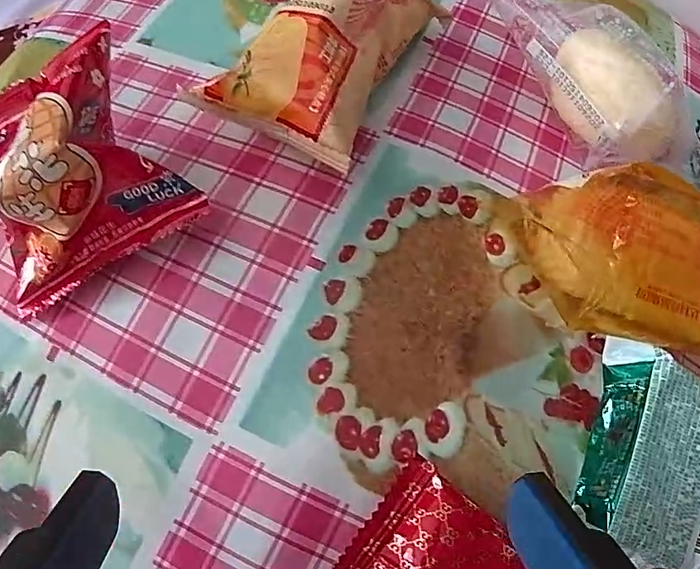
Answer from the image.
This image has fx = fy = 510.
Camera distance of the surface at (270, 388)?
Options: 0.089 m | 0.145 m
0.145 m
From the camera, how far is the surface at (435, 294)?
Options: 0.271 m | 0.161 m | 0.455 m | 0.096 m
0.161 m
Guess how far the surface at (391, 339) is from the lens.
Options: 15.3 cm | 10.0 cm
15.3 cm
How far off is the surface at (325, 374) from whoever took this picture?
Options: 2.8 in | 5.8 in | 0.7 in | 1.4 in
5.8 in
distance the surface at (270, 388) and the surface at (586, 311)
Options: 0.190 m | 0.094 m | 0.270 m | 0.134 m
0.094 m
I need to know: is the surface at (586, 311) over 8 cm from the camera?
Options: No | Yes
Yes
